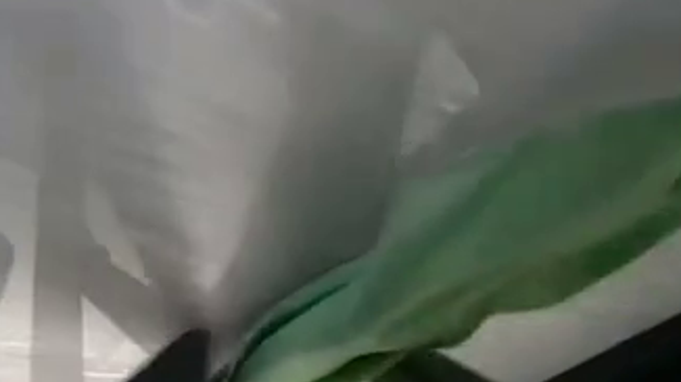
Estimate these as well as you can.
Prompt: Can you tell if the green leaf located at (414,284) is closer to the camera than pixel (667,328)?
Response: Yep.

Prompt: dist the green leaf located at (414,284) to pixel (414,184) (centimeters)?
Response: 1.4 centimeters.

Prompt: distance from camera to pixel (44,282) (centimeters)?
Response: 9.1 centimeters.

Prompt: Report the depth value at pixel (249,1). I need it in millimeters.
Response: 65 millimeters.

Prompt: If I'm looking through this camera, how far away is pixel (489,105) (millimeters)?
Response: 81 millimeters.

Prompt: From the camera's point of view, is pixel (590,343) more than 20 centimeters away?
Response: Nope.

